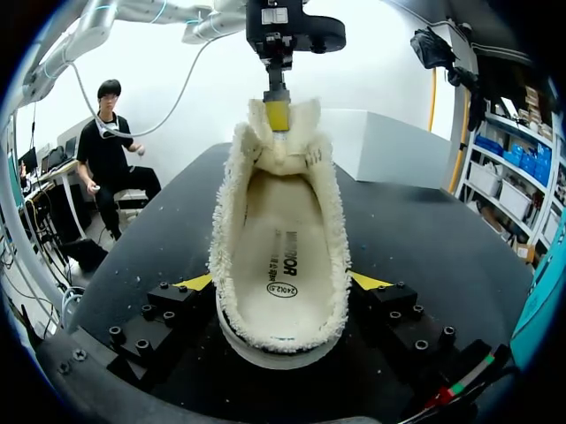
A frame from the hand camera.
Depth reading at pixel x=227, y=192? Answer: 0.099 metres
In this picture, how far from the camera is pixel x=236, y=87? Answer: 1.154 metres
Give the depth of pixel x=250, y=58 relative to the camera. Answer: 1.039 metres
